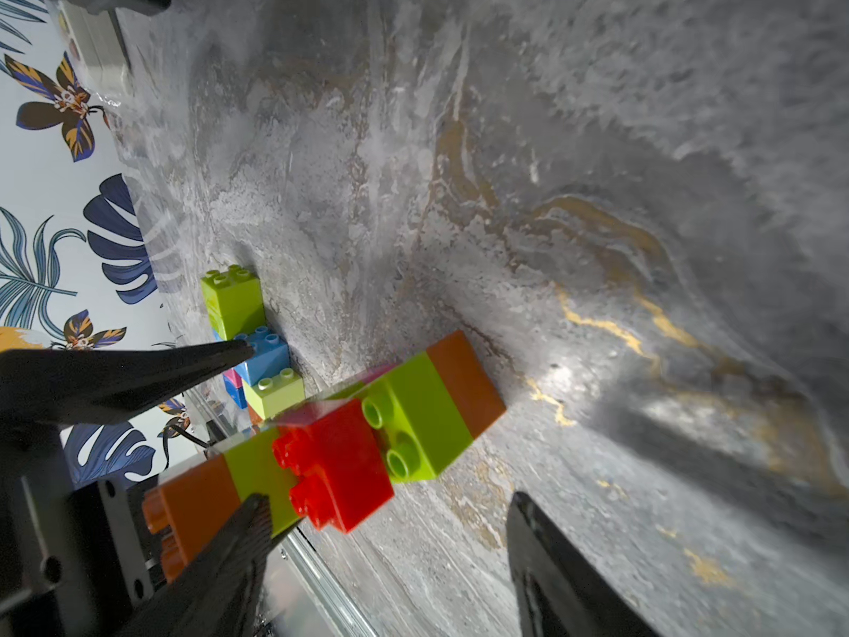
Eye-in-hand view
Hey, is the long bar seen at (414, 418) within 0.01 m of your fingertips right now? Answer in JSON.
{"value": false}
